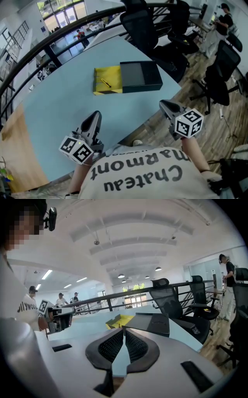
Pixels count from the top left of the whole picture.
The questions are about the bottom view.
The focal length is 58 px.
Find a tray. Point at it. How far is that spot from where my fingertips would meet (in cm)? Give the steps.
Where the fingertips would meet: pixel (120, 326), depth ≈ 10.7 cm
Tray: pixel (116, 320), depth ≈ 54.1 cm
Forward = object depth - fingertip depth = 54.1 - 10.7 = 43.4 cm
Right of the fingertips ≈ -6.4 cm
Down from the fingertips ≈ 15.4 cm
Distance = √(forward² + right² + down²) = √(43.4² + (-6.4)² + 15.4²) = 46.5 cm
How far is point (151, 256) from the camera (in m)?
3.942
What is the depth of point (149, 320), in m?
0.345
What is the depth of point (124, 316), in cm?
56.6
